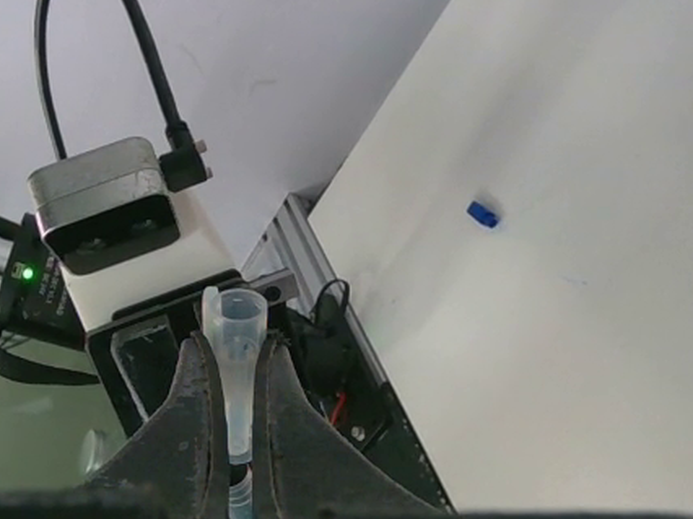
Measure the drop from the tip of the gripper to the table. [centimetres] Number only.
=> 37.3
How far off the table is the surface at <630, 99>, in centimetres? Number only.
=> 0.0
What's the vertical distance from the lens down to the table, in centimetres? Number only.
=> 44.1
